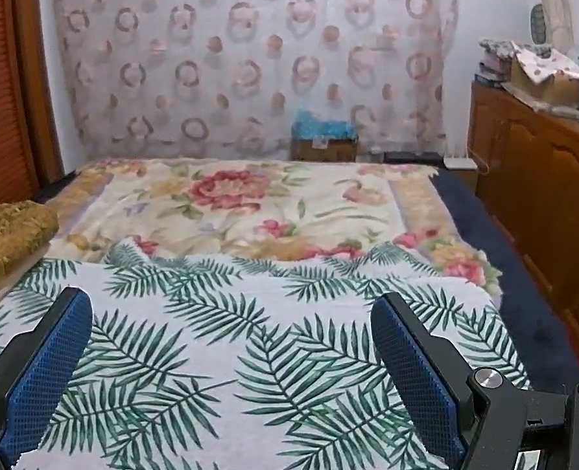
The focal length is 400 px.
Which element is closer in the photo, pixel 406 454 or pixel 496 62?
pixel 406 454

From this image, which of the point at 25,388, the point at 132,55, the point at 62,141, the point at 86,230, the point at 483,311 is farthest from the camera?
the point at 62,141

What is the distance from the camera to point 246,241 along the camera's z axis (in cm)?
102.9

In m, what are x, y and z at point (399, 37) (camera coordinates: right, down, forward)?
(0.609, -1.012, 1.871)

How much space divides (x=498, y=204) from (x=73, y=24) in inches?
100.00

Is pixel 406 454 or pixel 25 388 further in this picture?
pixel 406 454

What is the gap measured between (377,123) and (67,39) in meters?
1.849

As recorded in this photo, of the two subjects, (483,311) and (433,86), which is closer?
(483,311)

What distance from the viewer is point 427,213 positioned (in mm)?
1185

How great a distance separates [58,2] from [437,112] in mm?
2278

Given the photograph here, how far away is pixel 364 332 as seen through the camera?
1.504 feet

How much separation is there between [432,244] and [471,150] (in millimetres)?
1419

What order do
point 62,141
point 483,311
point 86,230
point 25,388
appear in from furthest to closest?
point 62,141, point 86,230, point 483,311, point 25,388

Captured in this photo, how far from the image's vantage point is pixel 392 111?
2063 millimetres

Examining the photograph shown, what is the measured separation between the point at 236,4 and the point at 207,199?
120.0 centimetres

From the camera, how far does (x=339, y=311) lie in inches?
19.12

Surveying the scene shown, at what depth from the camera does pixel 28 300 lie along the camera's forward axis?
39.7 centimetres

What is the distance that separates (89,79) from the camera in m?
1.983

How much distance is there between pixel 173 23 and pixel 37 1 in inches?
32.99

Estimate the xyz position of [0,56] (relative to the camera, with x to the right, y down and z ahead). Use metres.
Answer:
(-0.950, -0.576, 0.973)

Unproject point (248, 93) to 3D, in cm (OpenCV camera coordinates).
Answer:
(-21.2, -76.3, 206.3)

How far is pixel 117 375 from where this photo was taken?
36.1cm

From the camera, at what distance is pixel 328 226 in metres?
1.120
